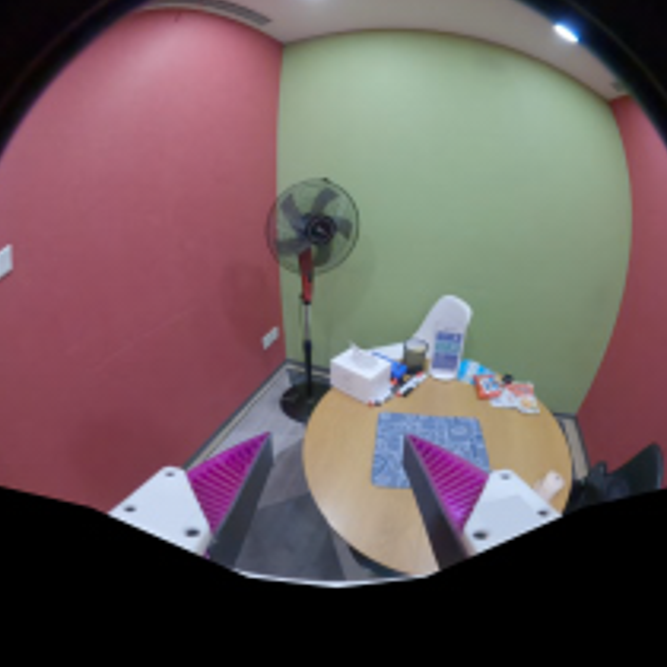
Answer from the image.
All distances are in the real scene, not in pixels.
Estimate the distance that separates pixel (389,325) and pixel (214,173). 1.37 m.
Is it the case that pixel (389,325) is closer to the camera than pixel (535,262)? No.
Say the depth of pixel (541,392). 1.52 m.
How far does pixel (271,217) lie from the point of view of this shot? 1.09 m.
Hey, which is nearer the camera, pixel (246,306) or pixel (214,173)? Pixel (214,173).
